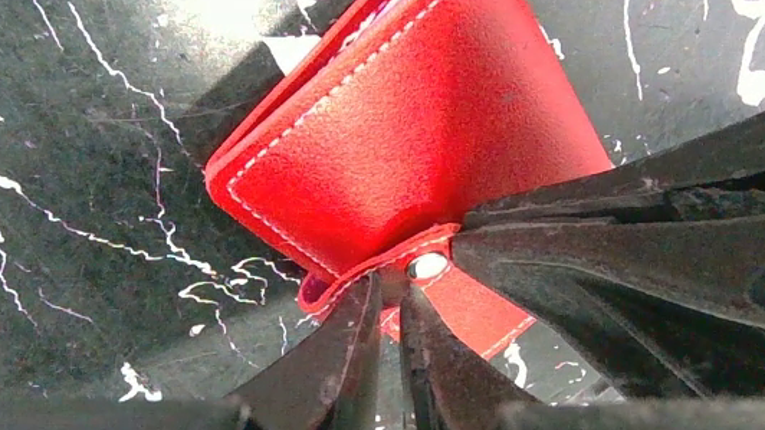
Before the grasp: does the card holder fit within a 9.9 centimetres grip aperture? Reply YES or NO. YES
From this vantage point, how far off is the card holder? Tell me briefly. Its depth is about 12.9 centimetres.
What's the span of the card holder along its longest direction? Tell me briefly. It measures roughly 7.8 centimetres.
